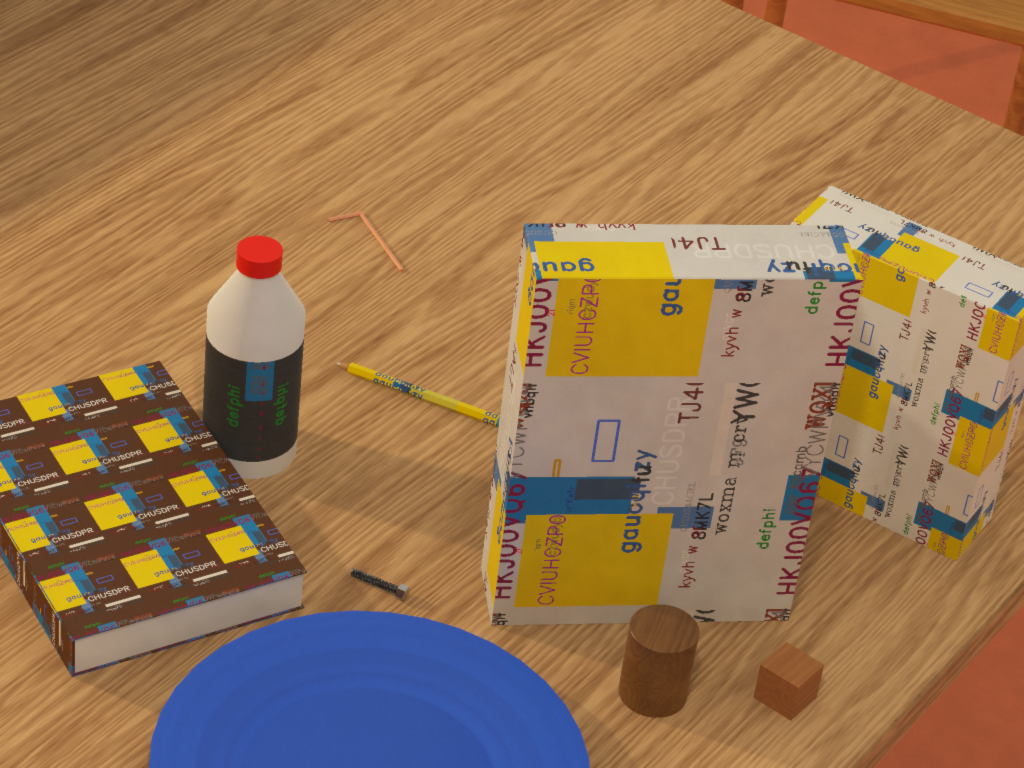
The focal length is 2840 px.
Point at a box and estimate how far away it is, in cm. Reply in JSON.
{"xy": [664, 419], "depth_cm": 174.1}
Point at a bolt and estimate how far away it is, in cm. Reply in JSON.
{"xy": [382, 584], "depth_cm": 184.5}
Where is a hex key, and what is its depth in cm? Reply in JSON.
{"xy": [372, 230], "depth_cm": 215.9}
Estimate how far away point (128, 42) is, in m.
2.337
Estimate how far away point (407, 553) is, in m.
1.880
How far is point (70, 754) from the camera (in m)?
1.709
